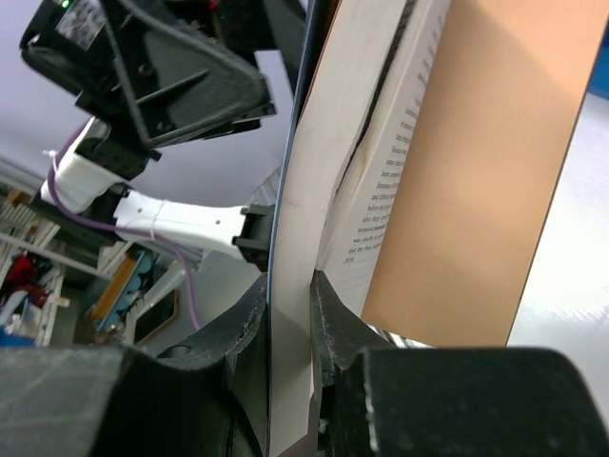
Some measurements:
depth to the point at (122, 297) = 2.878 metres
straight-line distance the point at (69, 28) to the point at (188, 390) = 0.291 metres
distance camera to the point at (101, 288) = 3.161 metres
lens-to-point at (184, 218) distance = 0.519 metres
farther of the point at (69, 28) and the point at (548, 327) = The point at (548, 327)
